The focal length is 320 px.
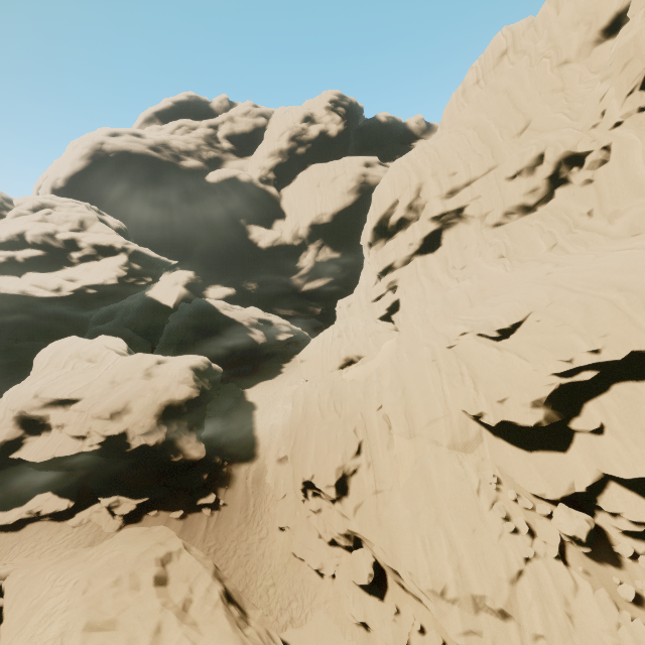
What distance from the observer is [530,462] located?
554 inches

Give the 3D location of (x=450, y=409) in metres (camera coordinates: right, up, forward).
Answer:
(6.65, -4.51, 16.69)

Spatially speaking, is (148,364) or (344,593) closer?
(344,593)

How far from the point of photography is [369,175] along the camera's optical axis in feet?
251

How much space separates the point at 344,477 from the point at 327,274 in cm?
6470

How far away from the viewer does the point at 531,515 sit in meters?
13.0

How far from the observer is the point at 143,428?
68.9 ft

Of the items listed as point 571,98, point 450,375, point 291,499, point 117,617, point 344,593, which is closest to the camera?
point 117,617

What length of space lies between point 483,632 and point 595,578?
4.31 metres

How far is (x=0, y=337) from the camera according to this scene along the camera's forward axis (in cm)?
3731

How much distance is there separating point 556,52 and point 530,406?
30.3 metres

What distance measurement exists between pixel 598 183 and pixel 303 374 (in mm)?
26304

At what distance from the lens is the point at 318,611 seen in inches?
566

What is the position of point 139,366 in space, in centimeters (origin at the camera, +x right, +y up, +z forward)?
(-1481, -355, 2611)

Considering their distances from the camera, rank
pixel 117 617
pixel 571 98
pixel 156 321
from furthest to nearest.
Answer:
pixel 156 321 → pixel 571 98 → pixel 117 617

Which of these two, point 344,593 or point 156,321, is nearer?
point 344,593

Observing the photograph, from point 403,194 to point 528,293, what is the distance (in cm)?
1919

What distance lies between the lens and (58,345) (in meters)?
28.6

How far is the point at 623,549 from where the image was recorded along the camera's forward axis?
1157cm

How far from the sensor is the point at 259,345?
144 feet

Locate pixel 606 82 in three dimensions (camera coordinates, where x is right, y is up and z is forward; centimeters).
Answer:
(1781, 1509, 2025)

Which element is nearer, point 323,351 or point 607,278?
point 607,278

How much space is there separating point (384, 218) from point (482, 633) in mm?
33004
